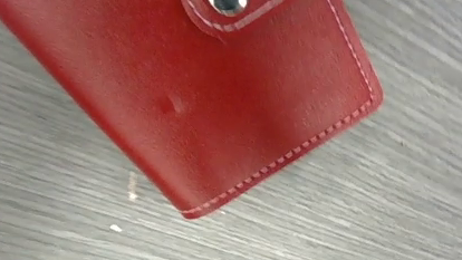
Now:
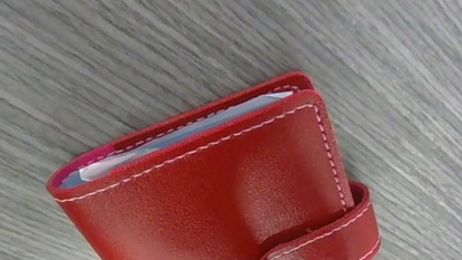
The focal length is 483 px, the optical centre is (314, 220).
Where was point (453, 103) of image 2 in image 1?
out of view
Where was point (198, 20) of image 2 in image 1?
out of view
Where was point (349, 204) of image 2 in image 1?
out of view
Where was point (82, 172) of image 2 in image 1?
out of view
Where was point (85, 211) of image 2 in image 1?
out of view
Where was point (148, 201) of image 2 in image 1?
out of view
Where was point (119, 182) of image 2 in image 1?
out of view
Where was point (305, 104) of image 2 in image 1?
out of view
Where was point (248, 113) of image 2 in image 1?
out of view
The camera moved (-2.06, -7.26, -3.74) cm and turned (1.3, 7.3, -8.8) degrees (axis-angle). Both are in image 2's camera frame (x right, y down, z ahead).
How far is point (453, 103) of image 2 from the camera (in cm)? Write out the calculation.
Match in image 1: out of view, so can't triangulate
Depth ≈ 15.8 cm
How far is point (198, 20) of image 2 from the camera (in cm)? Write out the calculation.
Match in image 1: out of view, so can't triangulate
Depth ≈ 12.2 cm
